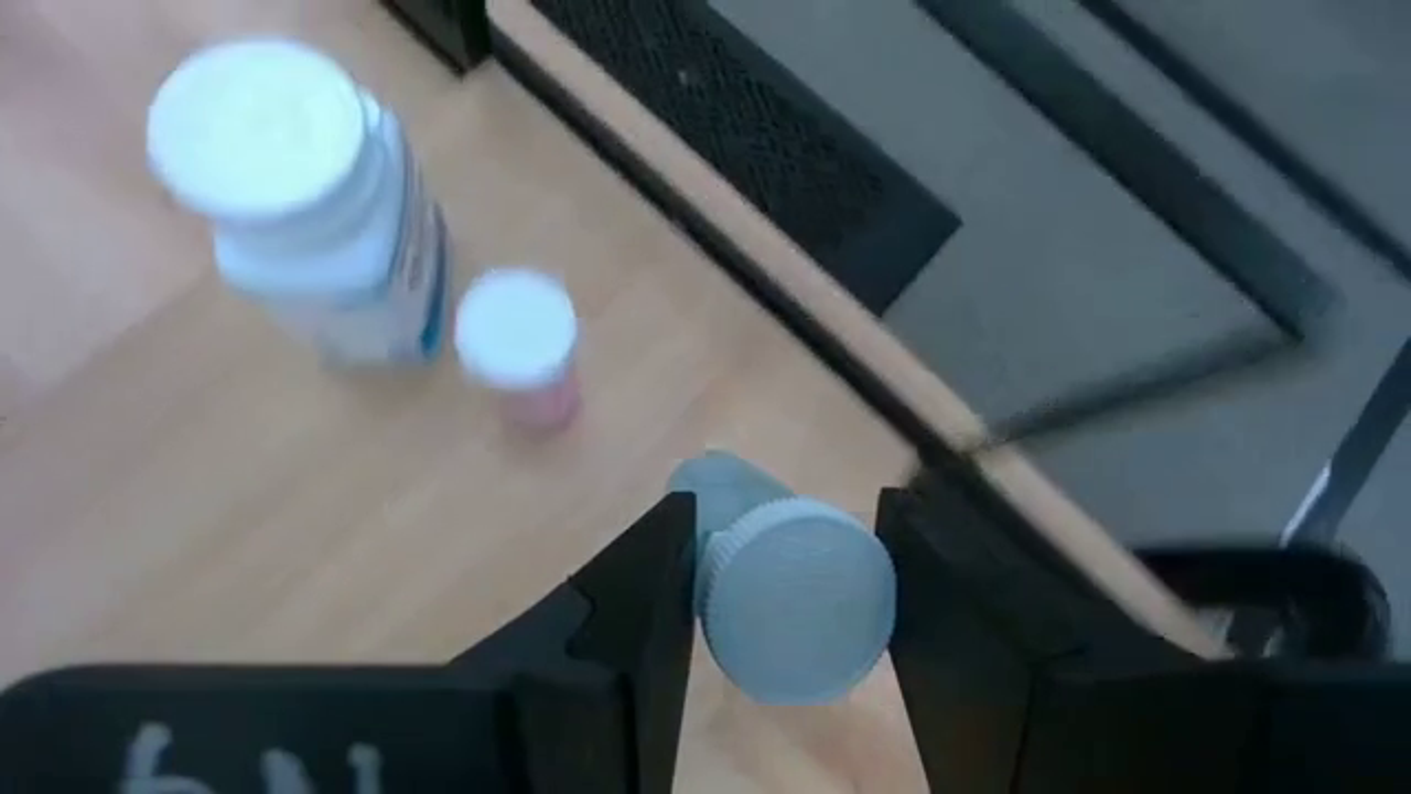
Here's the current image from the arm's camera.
**Question:** Is the breadth of the white bottle cap near (516,320) smaller than 0.041 m?
A: No
B: Yes
**Answer:** B

